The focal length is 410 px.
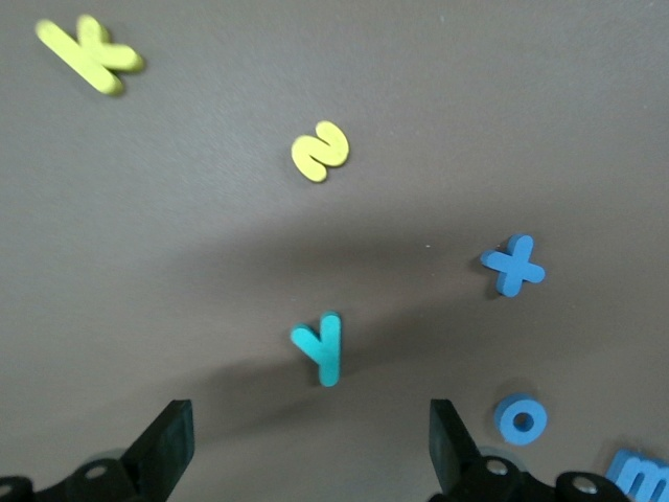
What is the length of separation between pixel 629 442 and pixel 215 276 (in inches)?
9.37

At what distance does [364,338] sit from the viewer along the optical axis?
0.656 ft

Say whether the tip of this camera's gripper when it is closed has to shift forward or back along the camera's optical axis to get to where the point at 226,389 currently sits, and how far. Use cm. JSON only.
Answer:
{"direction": "forward", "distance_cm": 3.3}

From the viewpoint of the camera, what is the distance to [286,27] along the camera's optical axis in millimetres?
178

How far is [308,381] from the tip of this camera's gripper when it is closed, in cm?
3.7

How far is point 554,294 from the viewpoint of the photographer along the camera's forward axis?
20.5 centimetres

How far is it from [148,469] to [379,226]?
13.1 centimetres

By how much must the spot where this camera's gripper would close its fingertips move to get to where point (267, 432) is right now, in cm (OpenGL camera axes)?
(-2.5, -2.7, -3.8)

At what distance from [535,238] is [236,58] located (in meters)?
0.165

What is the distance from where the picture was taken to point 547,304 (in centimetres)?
20.6

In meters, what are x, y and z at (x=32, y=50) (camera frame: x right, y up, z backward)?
(-0.129, 0.087, -0.171)

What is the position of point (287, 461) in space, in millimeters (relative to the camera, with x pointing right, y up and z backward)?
(-25, -105, -205)

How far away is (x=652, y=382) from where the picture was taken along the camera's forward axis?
0.710 feet

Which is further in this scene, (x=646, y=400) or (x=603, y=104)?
(x=646, y=400)

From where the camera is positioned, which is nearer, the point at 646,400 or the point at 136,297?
the point at 136,297

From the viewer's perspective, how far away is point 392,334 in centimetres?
20.1

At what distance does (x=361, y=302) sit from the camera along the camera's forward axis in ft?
0.648

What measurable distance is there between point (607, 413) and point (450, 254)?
126 millimetres

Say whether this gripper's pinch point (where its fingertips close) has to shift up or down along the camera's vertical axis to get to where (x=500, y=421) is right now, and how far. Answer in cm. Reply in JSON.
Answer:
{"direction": "down", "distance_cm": 2.3}

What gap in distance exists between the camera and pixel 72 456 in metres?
0.196

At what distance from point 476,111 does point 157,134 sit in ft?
0.480

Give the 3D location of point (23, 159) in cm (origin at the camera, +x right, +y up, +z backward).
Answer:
(-13.8, 4.2, -17.6)

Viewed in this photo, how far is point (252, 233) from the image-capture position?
0.619 feet

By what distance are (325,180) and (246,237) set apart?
0.150ft
